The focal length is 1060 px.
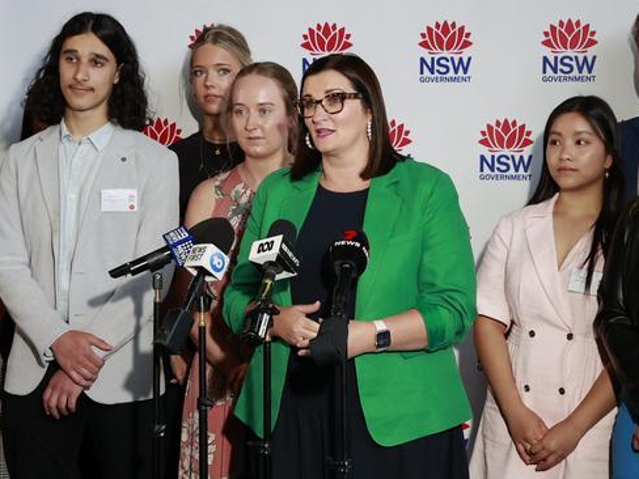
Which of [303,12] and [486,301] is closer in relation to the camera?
[486,301]

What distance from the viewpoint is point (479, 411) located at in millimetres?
4314

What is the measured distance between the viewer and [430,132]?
14.2 feet

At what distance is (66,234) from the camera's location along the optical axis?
3548 millimetres

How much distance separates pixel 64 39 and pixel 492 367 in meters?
1.88

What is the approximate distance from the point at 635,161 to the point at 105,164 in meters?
1.92

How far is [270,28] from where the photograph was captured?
4453 millimetres

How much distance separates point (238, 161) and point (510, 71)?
1151mm

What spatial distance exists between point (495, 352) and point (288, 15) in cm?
175

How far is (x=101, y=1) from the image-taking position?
4600 mm

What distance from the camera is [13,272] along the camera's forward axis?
351 centimetres

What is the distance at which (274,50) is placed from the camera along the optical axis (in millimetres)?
4453

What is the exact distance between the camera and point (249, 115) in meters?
3.60

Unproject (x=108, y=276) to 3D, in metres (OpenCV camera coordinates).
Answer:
(-0.70, 0.12, 3.51)

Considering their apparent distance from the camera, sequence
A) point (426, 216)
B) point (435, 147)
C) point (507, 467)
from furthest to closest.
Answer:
point (435, 147), point (507, 467), point (426, 216)

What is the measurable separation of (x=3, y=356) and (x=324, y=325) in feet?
7.81

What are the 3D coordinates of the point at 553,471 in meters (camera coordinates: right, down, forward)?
(0.76, 0.76, 3.42)

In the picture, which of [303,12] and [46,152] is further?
[303,12]

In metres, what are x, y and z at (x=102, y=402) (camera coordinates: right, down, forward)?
(-0.70, 0.53, 3.46)

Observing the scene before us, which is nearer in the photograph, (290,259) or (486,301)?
(290,259)

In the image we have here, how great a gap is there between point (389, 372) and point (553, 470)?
0.97 meters

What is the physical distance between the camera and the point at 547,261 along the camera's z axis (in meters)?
3.54

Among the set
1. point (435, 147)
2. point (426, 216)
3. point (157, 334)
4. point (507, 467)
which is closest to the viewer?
point (157, 334)
